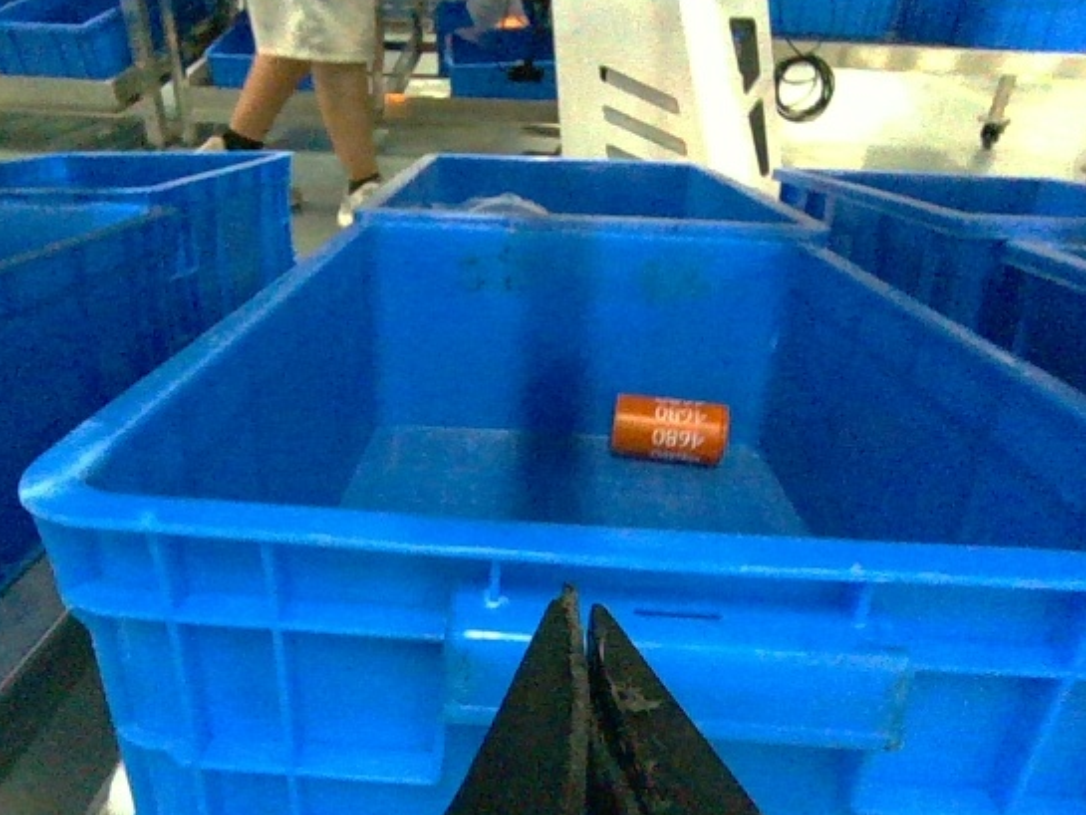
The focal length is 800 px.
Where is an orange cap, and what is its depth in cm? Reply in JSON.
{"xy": [656, 427], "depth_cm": 56.3}
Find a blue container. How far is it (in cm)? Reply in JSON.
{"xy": [315, 535], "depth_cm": 17.7}
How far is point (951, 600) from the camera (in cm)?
18.1
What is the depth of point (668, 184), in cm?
97.9
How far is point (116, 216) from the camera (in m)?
0.60
